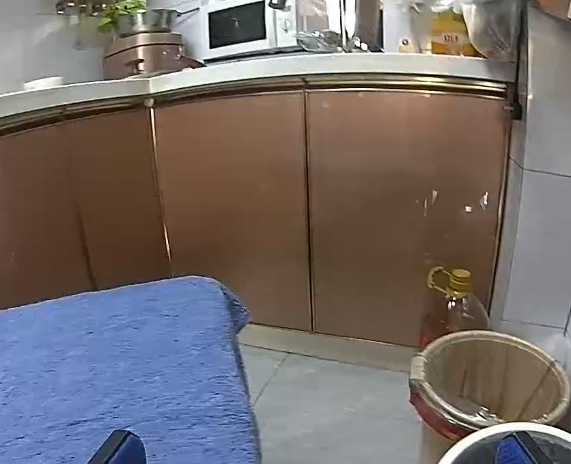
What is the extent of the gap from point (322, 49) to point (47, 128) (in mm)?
932

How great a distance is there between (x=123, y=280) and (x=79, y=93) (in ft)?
1.65

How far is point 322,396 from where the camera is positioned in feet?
3.27

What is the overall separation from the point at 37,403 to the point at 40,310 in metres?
0.23

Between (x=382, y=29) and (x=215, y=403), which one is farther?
(x=382, y=29)

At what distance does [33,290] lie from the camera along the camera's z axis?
31.27 inches

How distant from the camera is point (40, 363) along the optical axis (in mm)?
394

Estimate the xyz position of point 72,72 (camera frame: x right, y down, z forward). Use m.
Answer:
(-0.834, -0.665, 1.428)

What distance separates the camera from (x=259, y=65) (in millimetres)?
957

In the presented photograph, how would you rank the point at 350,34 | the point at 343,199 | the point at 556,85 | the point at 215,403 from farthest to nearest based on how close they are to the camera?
1. the point at 350,34
2. the point at 343,199
3. the point at 556,85
4. the point at 215,403

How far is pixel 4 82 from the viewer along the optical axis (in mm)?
1146

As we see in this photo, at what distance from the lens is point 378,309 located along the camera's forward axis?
1031mm

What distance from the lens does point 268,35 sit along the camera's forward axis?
4.725ft

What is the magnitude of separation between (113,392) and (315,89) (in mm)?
787

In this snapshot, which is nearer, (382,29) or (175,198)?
(175,198)

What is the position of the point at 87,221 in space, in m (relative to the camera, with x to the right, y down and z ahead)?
(-0.479, -0.042, 0.942)

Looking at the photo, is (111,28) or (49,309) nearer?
(49,309)

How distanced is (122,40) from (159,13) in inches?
6.51

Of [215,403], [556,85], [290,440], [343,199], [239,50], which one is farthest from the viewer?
[239,50]

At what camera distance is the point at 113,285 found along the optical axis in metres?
1.04

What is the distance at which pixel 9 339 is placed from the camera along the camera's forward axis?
0.45 m

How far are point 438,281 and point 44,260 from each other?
2.848 feet

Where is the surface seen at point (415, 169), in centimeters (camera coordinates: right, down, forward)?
(28.3, -14.5, 89.7)
